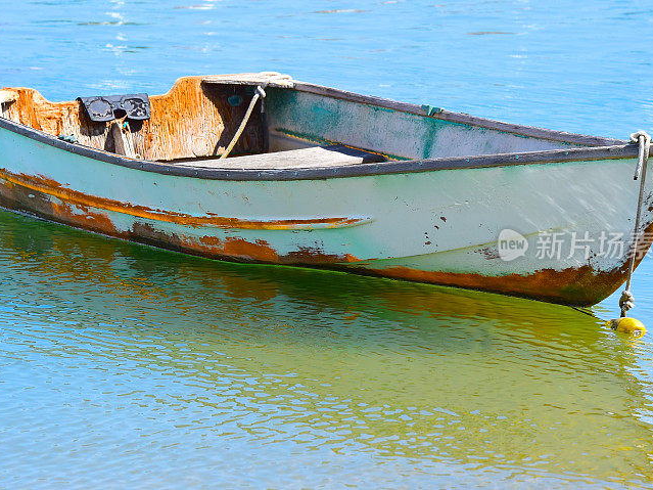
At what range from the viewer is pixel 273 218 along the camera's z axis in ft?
42.8

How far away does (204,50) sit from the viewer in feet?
127

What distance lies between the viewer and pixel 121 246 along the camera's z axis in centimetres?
1557

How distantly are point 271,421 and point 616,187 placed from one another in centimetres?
268

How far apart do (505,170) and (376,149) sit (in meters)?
5.11

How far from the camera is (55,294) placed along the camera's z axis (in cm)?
1345

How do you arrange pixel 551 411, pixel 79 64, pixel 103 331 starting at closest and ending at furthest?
pixel 551 411 < pixel 103 331 < pixel 79 64

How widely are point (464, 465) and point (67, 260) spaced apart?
7047 mm

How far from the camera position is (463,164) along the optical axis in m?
11.1

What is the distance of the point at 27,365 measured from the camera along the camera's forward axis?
1100cm

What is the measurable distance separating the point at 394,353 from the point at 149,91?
1960 cm

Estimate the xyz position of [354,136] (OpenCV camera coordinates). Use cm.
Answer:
(27, -106, 1647)

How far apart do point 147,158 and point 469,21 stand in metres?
28.0

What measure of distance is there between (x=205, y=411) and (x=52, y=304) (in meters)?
3.56

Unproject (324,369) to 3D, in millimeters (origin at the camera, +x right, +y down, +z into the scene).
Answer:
(-13, 802, 10836)

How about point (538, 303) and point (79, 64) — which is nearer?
point (538, 303)

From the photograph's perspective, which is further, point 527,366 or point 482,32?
point 482,32

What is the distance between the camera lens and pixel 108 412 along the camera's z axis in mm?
9789

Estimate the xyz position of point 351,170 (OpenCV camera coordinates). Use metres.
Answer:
(0.17, -0.53, 11.86)

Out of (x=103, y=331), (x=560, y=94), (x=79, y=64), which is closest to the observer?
(x=103, y=331)

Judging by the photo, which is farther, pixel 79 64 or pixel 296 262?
pixel 79 64

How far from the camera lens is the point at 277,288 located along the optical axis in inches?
532

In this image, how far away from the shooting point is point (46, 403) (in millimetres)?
10013
